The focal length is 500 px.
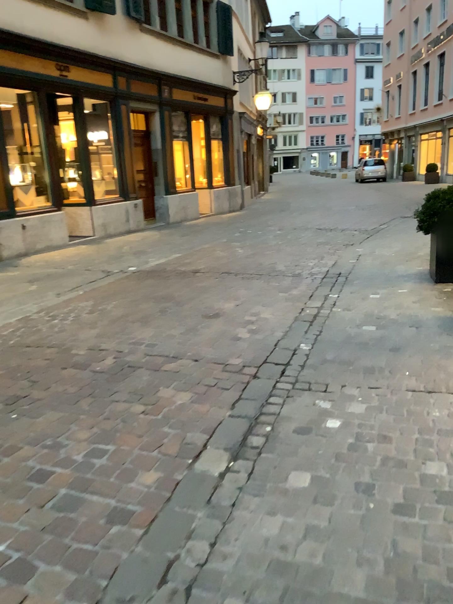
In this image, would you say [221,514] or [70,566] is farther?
[221,514]

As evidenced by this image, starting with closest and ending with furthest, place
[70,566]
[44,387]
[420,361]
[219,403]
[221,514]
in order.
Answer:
[70,566] → [221,514] → [219,403] → [44,387] → [420,361]

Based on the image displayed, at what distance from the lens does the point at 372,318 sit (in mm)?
4207

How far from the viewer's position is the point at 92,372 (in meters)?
3.24

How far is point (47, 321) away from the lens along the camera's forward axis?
4.43 meters

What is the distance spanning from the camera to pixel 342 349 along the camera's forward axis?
11.7 feet

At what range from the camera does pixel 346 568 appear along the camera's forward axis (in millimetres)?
1645

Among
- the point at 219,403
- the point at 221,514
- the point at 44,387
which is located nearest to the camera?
the point at 221,514

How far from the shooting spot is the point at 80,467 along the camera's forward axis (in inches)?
88.0

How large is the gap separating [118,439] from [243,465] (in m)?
0.65

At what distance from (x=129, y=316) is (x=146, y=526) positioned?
268cm

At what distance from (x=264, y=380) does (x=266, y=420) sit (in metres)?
0.51

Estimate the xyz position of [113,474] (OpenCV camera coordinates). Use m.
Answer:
(-0.49, 0.78, 2.18)

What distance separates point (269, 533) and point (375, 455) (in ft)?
2.23

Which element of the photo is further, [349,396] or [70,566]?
[349,396]

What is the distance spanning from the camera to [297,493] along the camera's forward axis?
2.03 metres

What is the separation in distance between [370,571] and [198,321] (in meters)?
2.77

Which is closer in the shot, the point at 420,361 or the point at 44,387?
the point at 44,387

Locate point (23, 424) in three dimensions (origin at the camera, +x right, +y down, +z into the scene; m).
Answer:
(-1.05, 0.67, 2.61)

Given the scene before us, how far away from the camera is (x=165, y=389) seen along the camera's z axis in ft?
9.83

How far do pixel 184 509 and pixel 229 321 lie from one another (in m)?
2.34

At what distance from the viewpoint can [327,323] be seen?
13.6 ft

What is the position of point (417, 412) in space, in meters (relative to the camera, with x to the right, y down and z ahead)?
(0.99, 0.61, 2.59)
